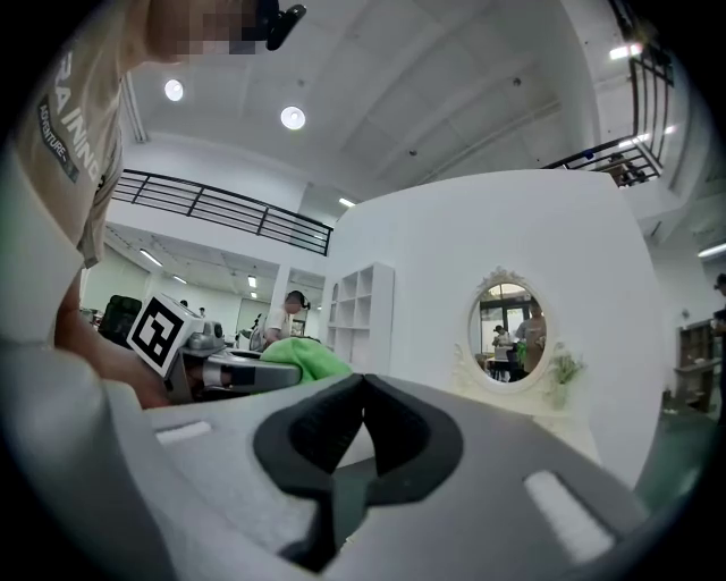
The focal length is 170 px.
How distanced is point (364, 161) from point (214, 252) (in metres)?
4.56

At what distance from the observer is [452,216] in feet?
4.43

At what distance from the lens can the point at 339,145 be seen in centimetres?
383.6

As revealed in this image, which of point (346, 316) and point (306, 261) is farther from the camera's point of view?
point (306, 261)

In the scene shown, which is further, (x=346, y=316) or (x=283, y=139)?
(x=283, y=139)

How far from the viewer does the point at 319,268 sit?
365.3 cm

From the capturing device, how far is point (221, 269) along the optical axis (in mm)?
3626

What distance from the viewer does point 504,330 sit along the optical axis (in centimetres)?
85.3

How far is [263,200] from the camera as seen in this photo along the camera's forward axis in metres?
3.42

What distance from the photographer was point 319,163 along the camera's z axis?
162.63 inches

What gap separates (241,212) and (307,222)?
1537 mm

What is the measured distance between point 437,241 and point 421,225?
316 mm

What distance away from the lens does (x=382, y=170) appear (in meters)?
4.66

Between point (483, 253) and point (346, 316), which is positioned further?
point (346, 316)

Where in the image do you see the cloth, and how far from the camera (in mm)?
(303,360), 191 mm

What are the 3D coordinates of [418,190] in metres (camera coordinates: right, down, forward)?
(0.655, -1.139, 1.830)

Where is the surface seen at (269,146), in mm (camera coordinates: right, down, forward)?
(-2426, -3575, 3338)

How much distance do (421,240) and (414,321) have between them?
0.80 m

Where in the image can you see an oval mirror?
[507, 330]
